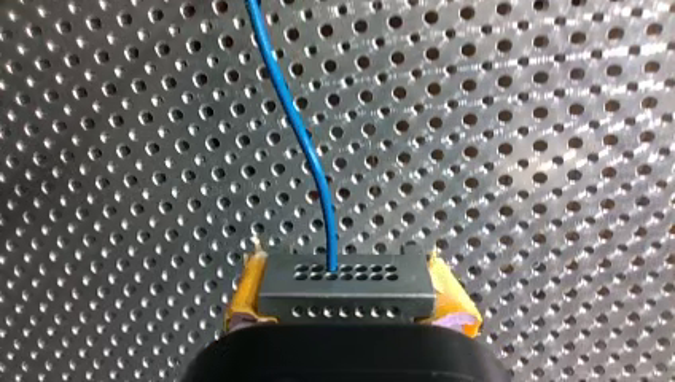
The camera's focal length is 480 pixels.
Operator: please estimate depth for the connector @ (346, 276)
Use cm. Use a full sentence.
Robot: The connector @ (346, 276) appears at a camera distance of 11.9cm.
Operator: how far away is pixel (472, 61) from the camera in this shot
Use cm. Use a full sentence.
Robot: Looking through the camera, pixel (472, 61) is about 27.7cm away.
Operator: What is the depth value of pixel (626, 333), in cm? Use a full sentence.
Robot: From the viewpoint of this photo, pixel (626, 333) is 31.8cm away.
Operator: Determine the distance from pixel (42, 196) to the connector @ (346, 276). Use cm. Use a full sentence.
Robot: The vector from pixel (42, 196) to the connector @ (346, 276) has a length of 29.4cm.
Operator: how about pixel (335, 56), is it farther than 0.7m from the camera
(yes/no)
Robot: no
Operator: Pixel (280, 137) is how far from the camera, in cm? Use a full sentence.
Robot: From the viewpoint of this photo, pixel (280, 137) is 30.0cm away.
